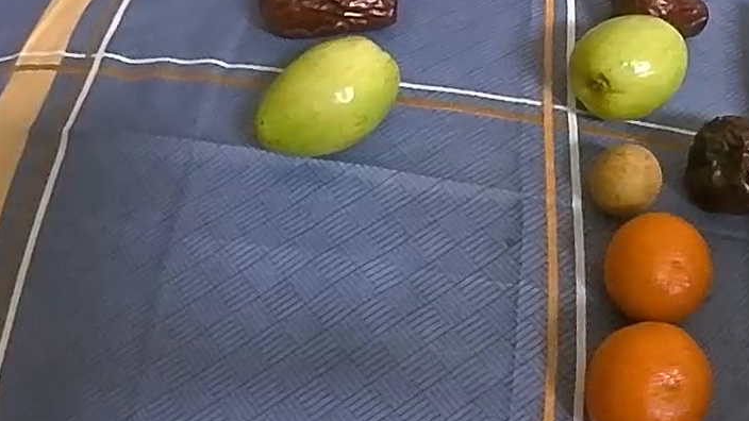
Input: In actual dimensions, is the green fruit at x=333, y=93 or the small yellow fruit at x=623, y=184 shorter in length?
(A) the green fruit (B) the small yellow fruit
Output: B
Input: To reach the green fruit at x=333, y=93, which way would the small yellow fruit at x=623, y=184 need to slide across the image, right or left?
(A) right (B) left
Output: B
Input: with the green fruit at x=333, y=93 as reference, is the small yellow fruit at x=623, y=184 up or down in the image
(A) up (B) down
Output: B
